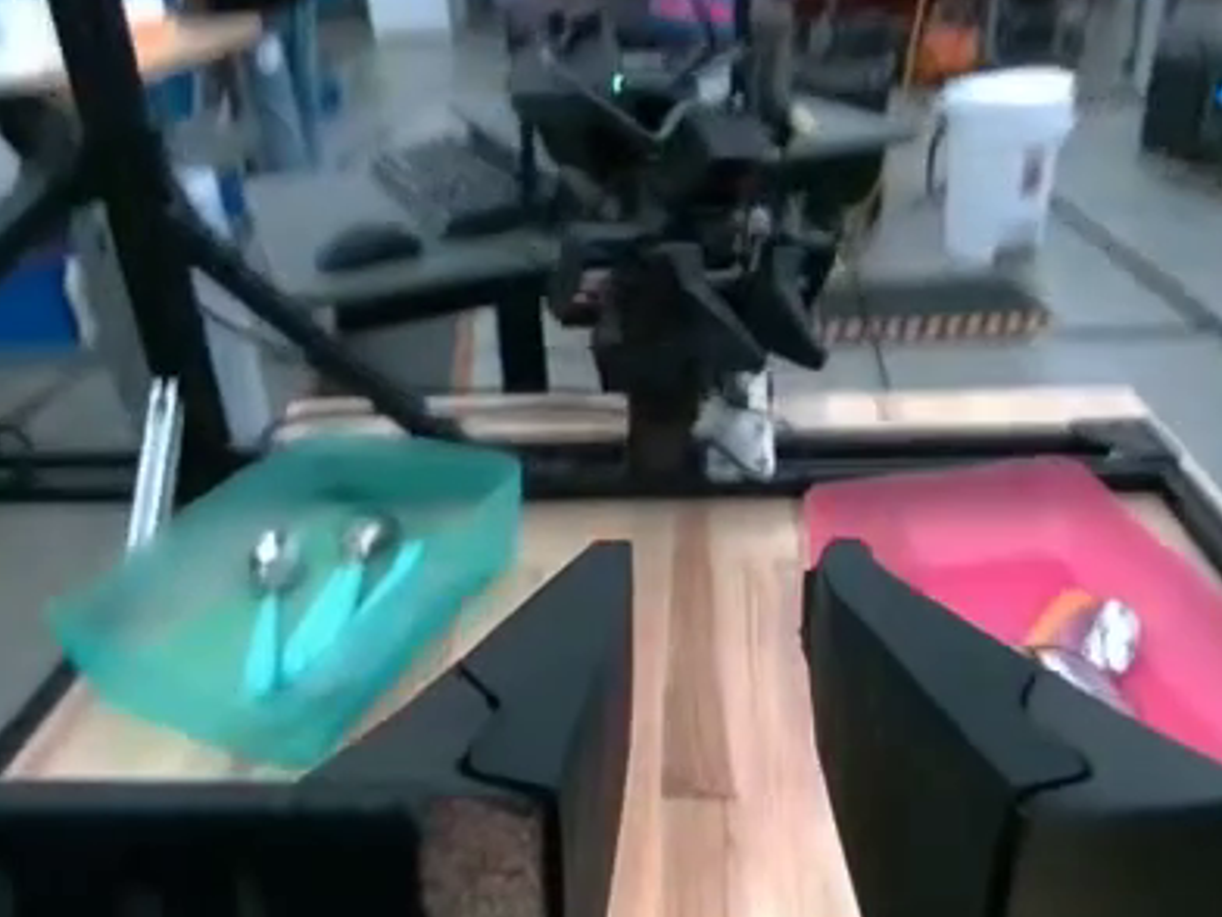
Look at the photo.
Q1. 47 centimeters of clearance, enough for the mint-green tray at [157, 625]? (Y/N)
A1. Y

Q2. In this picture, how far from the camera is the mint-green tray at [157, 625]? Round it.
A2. ~66 centimeters

